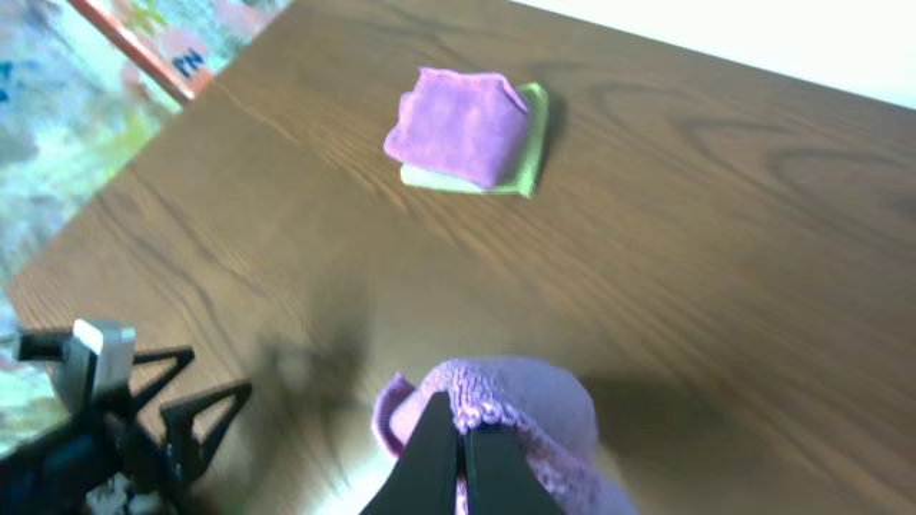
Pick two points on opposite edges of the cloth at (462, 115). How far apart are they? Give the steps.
Actual size ≈ 11.3 cm
Edge pixels: (443, 174), (476, 75)
Size in pixels = √((476 - 443)² + (174 - 75)²) = 104 px
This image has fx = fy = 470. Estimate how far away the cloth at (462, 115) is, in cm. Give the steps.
Distance = focal length · actual size / size in pixels = 470 · 11.3 / 104 = 51.1 cm
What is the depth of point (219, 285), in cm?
59.4
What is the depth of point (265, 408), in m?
0.50
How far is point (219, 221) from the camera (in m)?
0.65
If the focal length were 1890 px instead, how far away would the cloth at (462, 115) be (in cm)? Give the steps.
Distance = focal length · actual size / size in pixels = 1890 · 11.3 / 104 = 205.4 cm
